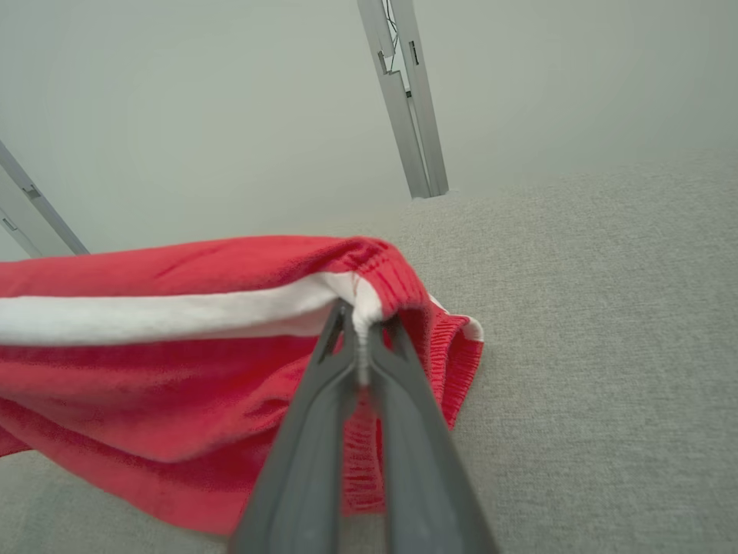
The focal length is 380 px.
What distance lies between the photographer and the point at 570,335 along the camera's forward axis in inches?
8.76

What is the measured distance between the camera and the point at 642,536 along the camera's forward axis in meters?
0.147

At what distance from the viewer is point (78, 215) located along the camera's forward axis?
0.986 meters

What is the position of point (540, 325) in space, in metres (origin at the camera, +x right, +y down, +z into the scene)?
(0.103, 0.029, 0.234)

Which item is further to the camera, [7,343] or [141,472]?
[141,472]

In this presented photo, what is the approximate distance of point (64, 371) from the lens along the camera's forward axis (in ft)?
0.456

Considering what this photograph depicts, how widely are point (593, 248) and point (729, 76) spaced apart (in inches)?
20.19

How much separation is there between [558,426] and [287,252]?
0.159 metres

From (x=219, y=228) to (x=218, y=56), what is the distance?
1.243ft

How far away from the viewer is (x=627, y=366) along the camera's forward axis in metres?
0.198

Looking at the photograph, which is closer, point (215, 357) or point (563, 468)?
point (215, 357)

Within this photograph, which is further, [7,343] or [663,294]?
[663,294]

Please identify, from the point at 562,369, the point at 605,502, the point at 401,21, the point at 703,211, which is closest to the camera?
the point at 605,502

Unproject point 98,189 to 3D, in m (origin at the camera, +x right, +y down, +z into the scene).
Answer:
(-0.682, -0.221, 0.917)

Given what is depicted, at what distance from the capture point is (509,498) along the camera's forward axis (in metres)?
0.169

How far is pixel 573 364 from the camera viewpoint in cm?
20.8

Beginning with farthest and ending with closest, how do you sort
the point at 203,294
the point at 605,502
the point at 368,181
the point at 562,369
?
1. the point at 368,181
2. the point at 562,369
3. the point at 605,502
4. the point at 203,294

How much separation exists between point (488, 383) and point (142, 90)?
2.798 feet

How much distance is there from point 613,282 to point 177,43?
783 mm

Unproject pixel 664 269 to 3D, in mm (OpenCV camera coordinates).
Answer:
(184, -4, 242)

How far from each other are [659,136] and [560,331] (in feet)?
1.871

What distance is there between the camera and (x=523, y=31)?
559 mm

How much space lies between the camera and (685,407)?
6.92 inches
